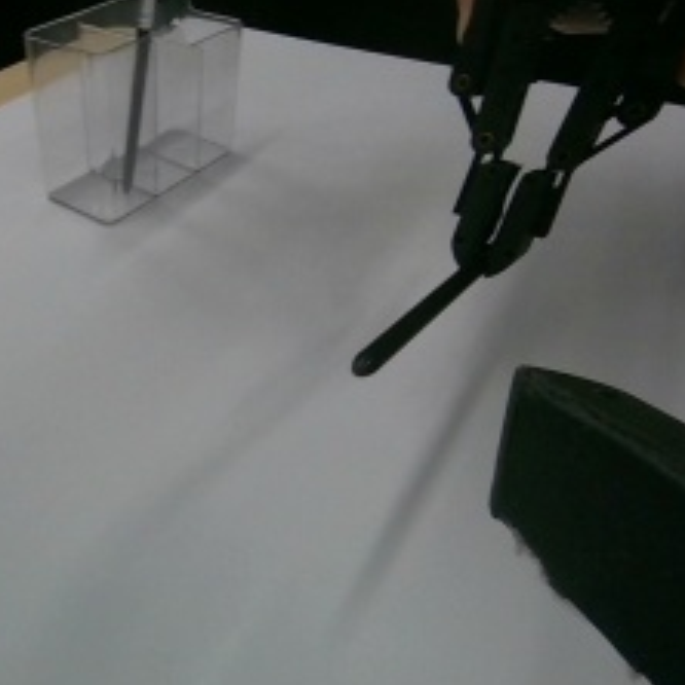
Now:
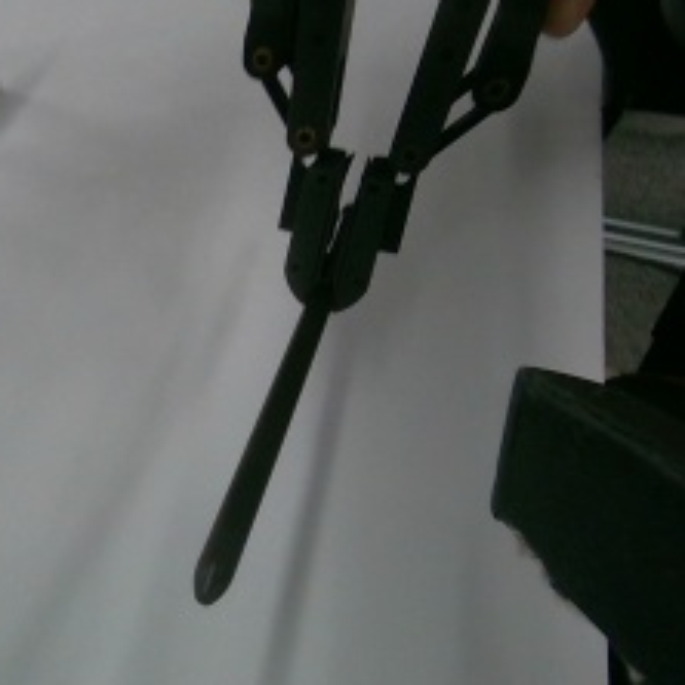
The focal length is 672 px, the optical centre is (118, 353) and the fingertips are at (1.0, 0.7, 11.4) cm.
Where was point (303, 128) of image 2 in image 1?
[485, 132]
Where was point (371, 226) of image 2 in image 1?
[525, 215]
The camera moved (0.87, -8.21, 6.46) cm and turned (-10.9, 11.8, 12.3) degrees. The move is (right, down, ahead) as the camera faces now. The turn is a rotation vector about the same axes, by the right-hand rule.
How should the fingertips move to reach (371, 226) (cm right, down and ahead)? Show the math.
In image 1: (525, 215)
Lens distortion: small
Without the rotation = (525, 215) rotated by (10.9, -11.8, -12.3) degrees = (326, 26)
Shift in y = 26 - 226 = -200 px
Pixels from centre = 26 - 353 = -327 px
Depth = (focal length × move down - pixels from centre × move ahead) / shift = (672 × (-8.21) - (-327) × 6.46) / (-200) = (-5517.12 - (-2112.42)) / (-200) = -3404.7 / (-200) = 17.0 cm
Right of the camera = (x - centre x) × depth / focal length = (371 - 118) × 17.0 / 672 = 6.4 cm
Down from the camera = (y - centre y) × depth / focal length = (226 - 353) × 17.0 / 672 = -3.2 cm
Offset = (right, down, depth) - fingertips = (6.4, -3.2, 17.0) - (1.0, 0.7, 11.4) = (5.4, -3.9, 5.6) cm
Between the fingers? no
